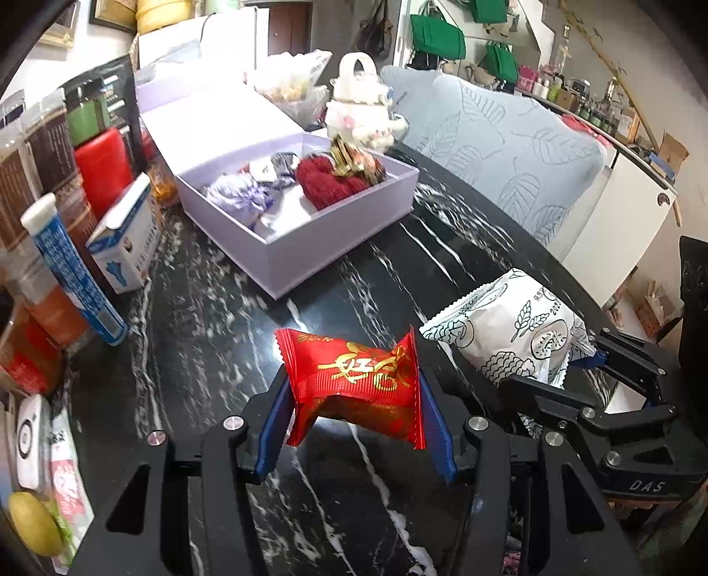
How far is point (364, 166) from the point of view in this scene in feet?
0.868

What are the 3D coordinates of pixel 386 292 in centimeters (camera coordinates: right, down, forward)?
(3.0, -0.6, 24.1)

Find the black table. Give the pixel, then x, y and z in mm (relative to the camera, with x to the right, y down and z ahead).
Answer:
[213,355], at (-107, 42, 186)

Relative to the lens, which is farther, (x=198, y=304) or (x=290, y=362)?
(x=198, y=304)

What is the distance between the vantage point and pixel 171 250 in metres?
0.260

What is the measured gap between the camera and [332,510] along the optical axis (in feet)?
0.415

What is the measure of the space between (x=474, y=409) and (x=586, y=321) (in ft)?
0.695

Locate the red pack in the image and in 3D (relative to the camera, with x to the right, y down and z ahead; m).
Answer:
[354, 381], at (0.001, 0.028, 0.091)

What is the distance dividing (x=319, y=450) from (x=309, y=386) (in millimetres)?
83

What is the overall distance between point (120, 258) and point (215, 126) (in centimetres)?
26.2

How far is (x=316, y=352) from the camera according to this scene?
0.105 meters

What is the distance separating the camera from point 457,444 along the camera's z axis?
0.069m

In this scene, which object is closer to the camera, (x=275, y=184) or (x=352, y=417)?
(x=352, y=417)

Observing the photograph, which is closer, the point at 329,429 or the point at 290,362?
the point at 290,362

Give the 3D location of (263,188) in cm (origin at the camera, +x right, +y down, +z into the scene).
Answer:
(-9.1, -11.4, 25.1)

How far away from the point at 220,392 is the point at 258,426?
0.378 ft

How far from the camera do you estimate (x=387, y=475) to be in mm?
143

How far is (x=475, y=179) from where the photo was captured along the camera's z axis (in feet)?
1.606

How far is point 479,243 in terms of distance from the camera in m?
0.307

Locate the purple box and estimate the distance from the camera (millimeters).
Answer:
[310, 231], 214 millimeters
